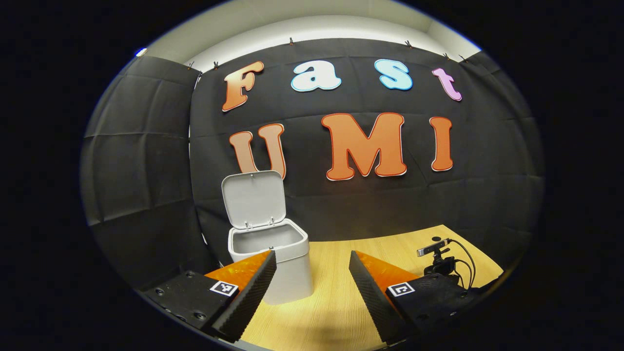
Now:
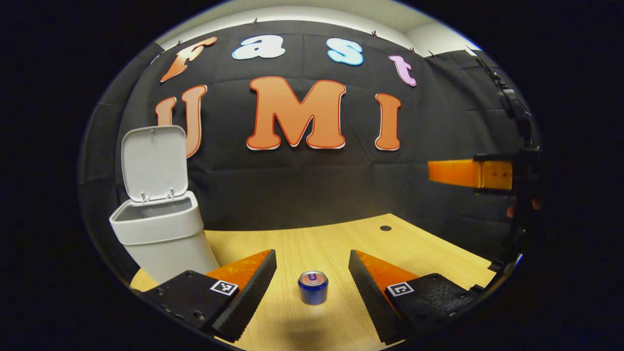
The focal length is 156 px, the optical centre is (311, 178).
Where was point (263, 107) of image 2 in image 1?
[337, 143]
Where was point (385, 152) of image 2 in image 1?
[440, 172]
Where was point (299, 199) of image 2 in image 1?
[369, 216]
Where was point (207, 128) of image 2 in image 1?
[289, 162]
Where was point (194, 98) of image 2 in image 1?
[272, 135]
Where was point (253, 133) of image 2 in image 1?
[331, 167]
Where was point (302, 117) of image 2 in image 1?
[370, 150]
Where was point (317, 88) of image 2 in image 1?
[379, 122]
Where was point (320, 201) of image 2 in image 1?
[386, 217]
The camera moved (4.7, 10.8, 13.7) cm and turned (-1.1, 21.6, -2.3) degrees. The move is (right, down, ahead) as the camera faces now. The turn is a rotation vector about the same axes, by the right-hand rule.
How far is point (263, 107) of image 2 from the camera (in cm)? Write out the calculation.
In image 1: (337, 143)
Lens distortion: too large to triangulate
Estimated depth ~ 48.0 cm
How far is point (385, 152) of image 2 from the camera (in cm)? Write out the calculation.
In image 1: (440, 172)
Lens distortion: too large to triangulate
Estimated depth ~ 63.0 cm
